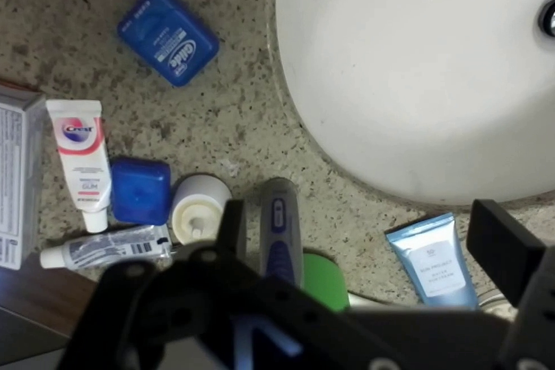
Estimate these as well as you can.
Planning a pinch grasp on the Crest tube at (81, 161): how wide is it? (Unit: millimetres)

Around 35 millimetres across.

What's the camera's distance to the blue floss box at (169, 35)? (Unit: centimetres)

Maybe 24.9 centimetres.

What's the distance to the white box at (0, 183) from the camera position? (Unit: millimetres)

Depth: 283 millimetres.

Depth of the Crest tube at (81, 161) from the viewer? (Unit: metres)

Around 0.300 metres.

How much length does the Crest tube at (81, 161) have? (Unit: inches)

Approximately 4.0 inches.

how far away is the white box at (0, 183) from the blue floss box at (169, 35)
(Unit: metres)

roughly 0.157 metres

